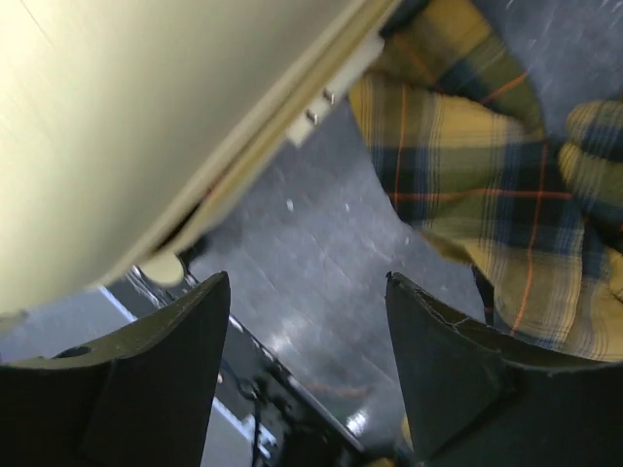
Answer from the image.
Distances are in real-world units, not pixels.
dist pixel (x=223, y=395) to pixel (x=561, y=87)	45.6 cm
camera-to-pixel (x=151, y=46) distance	14.4 cm
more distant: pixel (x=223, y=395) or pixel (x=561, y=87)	pixel (x=223, y=395)
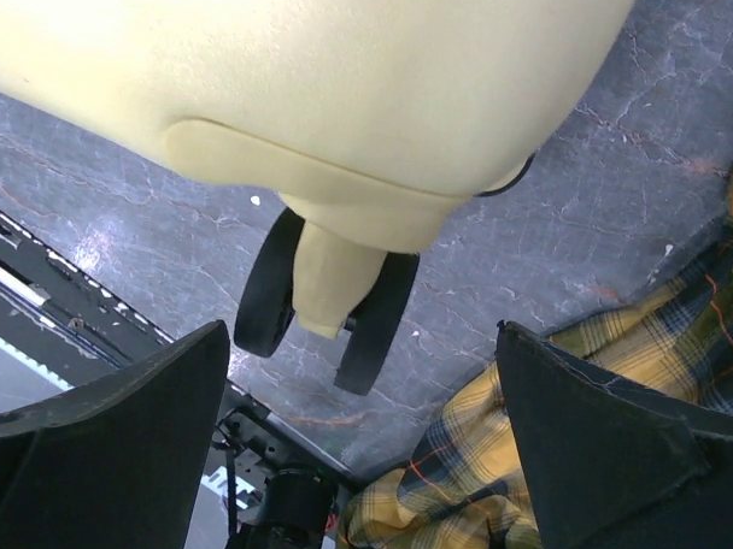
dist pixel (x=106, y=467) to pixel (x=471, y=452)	34.1 cm
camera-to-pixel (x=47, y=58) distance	9.7 cm
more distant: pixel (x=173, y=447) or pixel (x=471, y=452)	pixel (x=471, y=452)
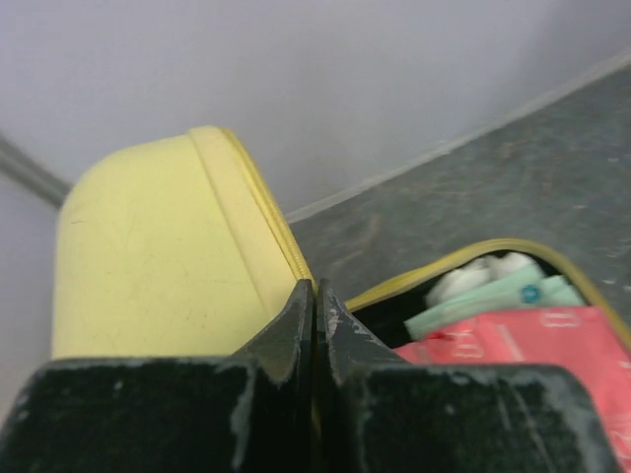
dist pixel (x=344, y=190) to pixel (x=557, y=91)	44.4 cm
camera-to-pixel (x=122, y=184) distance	18.6 cm
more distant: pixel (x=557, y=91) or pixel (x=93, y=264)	pixel (x=557, y=91)
